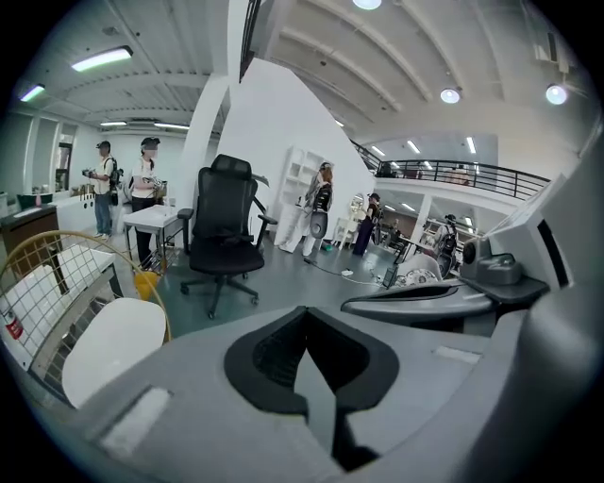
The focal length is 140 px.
Please report the distance between the lens and the spot at pixel <427, 249>. No need to be exact.
Roughly 3.4 meters
Which lies at the greater depth: the spot at pixel <411, 193> or the spot at pixel <226, 319>?
The spot at pixel <411, 193>
depth from camera for the spot at pixel <284, 163>
No need to be exact.
Roughly 2.4 meters
Is the camera closer to the spot at pixel <335, 183> than to the spot at pixel <409, 181>?
Yes
what is distance of the spot at pixel <262, 231> to the camera
No need to be exact.
Roughly 1.1 meters
Between the spot at pixel <427, 249> and the spot at pixel <335, 183>, how far is it? No need to be exact.
Roughly 3.3 meters
